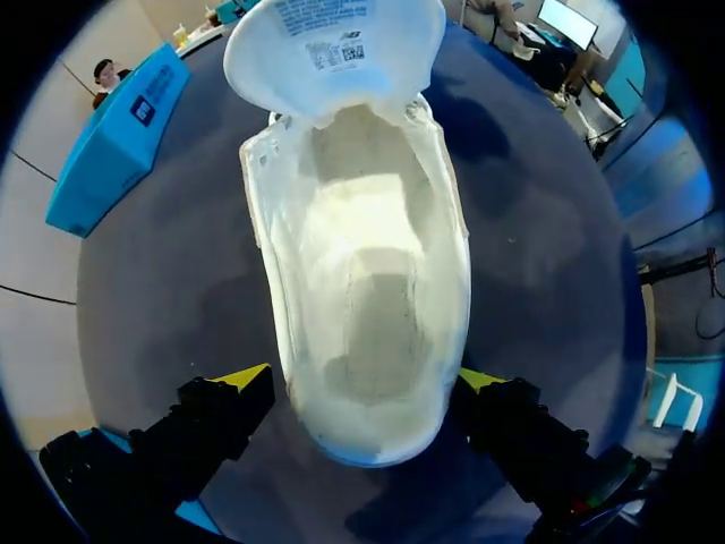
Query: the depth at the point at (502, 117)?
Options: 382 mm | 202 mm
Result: 202 mm
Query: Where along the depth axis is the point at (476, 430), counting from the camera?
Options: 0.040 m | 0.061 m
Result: 0.061 m
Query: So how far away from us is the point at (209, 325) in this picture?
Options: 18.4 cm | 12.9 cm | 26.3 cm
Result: 18.4 cm
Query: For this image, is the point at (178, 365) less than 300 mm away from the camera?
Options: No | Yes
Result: Yes
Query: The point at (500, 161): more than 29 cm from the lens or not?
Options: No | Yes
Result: No
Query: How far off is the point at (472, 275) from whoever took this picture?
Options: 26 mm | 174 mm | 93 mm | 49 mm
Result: 174 mm
